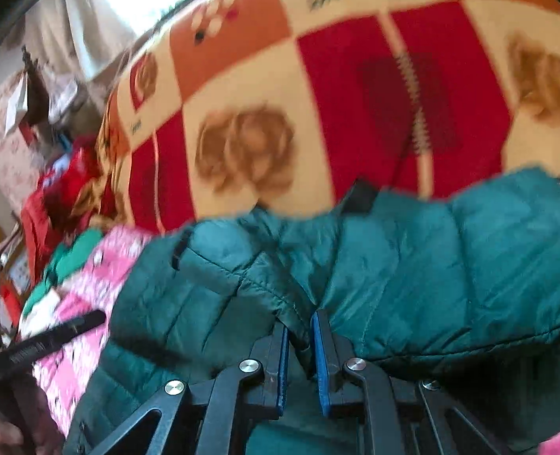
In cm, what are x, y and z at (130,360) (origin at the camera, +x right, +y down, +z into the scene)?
(-16.6, 13.6, 19.8)

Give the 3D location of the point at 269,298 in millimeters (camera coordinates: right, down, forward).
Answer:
(-5, 35, 117)

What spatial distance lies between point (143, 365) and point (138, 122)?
1.835 ft

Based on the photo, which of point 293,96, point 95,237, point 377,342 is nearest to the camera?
point 377,342

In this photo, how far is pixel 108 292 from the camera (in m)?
0.41

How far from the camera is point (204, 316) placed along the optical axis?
7.22 inches

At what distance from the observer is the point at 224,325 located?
171 millimetres

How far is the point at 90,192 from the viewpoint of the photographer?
59.3 cm

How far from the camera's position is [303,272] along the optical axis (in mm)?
161

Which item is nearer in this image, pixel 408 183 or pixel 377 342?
pixel 377 342

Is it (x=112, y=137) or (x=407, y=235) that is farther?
(x=112, y=137)

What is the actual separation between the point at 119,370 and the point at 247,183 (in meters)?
0.31

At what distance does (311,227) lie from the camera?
0.652ft

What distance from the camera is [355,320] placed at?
13.6cm

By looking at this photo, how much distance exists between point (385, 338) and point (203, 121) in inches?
16.51

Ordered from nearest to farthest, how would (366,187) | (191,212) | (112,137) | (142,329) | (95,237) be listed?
1. (142,329)
2. (366,187)
3. (191,212)
4. (95,237)
5. (112,137)

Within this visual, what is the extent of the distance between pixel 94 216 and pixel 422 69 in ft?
2.66

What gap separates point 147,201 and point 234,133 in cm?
30.5

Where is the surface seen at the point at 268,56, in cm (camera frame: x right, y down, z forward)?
(-2.2, -25.9, 30.1)

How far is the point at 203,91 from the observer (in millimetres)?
377

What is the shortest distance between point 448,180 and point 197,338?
303 mm

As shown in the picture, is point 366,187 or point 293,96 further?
point 293,96

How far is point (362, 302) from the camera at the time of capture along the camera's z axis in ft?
0.46
